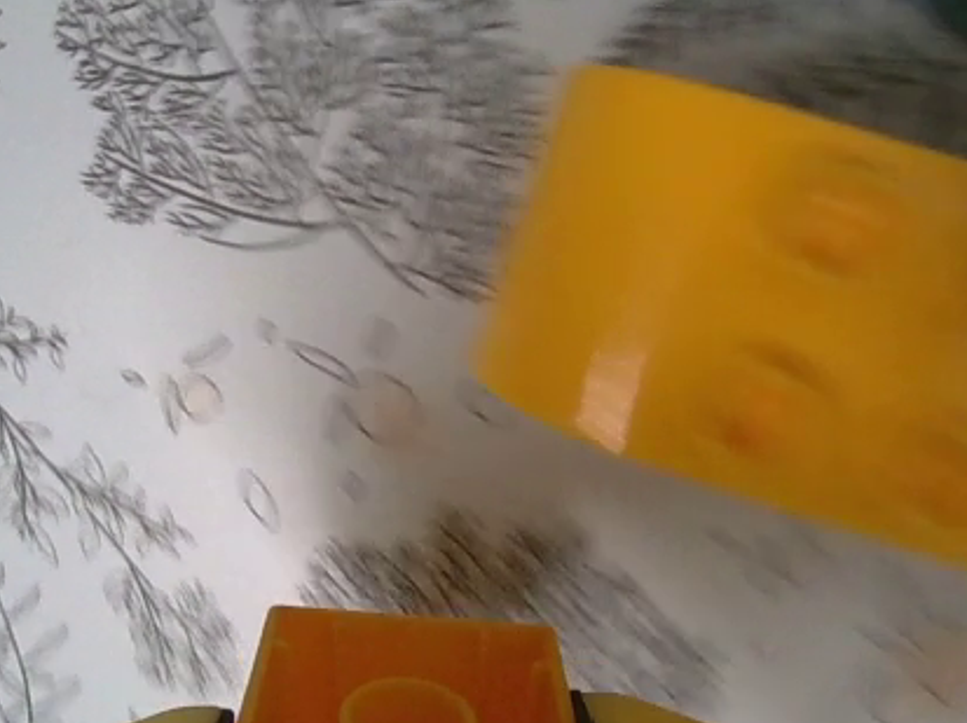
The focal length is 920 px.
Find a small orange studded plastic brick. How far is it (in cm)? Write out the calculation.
Location: (820, 319)
Endpoints: (768, 501), (885, 138)
Size in pixels = √((885 − 768)² + (501 − 138)²) = 381 px
True size ≈ 3.1 cm
Distance from the camera = focal length × true size ÷ size in pixels = 920 × 3.1 ÷ 381 = 7.5 cm
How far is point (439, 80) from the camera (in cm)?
11.1
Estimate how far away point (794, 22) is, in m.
0.103
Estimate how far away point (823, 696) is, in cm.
12.1
